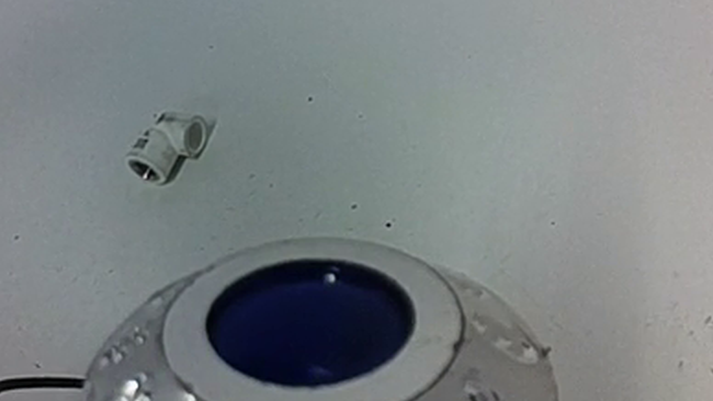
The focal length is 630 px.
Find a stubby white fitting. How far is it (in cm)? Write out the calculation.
Location: (177, 137)
Opposite edges: (141, 177), (197, 116)
Size in pixels = √((197 - 141)² + (177 - 116)²) = 83 px
Actual size ≈ 6.8 cm
Distance = focal length × actual size / size in pixels = 630 × 6.8 / 83 = 51.6 cm
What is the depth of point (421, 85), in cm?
50.0
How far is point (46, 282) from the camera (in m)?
0.464
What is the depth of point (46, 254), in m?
0.484
